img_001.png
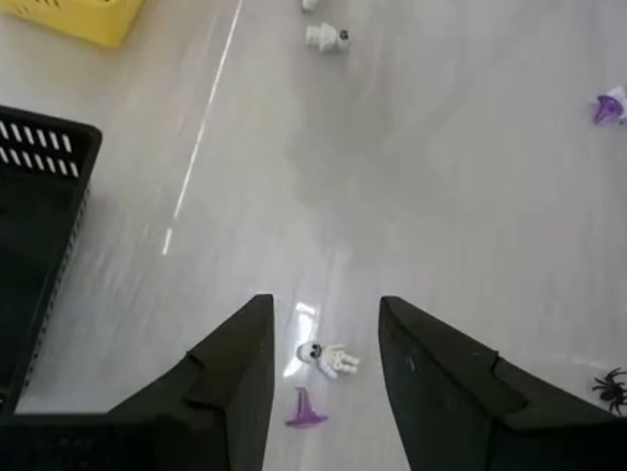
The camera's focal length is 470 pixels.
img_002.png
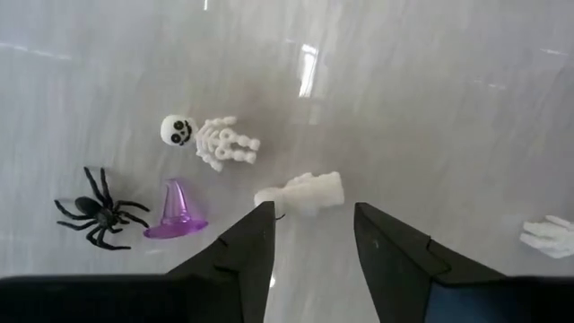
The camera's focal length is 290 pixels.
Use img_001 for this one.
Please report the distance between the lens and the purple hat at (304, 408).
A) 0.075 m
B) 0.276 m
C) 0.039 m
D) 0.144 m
B
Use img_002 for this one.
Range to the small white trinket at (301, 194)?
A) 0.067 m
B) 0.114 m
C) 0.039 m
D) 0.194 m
B
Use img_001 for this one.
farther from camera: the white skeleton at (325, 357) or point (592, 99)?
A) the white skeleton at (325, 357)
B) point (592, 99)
B
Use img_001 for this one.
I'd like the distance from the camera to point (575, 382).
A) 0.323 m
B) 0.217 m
A
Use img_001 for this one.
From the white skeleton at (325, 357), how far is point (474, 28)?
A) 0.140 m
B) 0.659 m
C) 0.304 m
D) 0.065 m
C
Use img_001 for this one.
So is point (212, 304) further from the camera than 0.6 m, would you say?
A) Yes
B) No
B
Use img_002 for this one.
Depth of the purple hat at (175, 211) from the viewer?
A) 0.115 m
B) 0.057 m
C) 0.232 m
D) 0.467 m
A
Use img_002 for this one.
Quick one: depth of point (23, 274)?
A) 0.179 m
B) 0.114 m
B
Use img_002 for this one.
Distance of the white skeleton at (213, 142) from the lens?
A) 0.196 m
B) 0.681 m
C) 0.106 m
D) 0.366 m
C
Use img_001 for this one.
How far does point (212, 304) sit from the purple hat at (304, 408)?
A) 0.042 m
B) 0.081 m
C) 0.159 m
B
